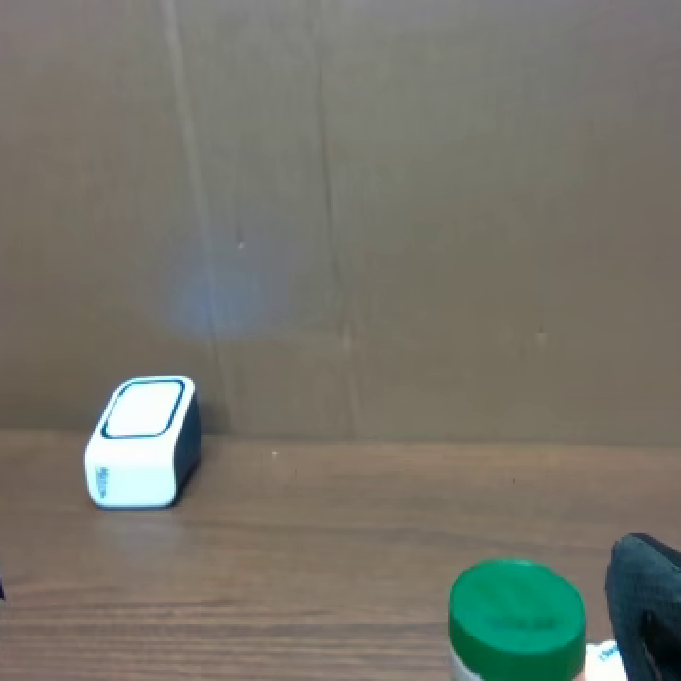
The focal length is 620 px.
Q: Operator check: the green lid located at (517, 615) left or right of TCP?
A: Right.
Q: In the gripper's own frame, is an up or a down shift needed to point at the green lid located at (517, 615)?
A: Down.
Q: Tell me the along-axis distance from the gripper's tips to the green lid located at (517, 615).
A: About 14.1 cm.
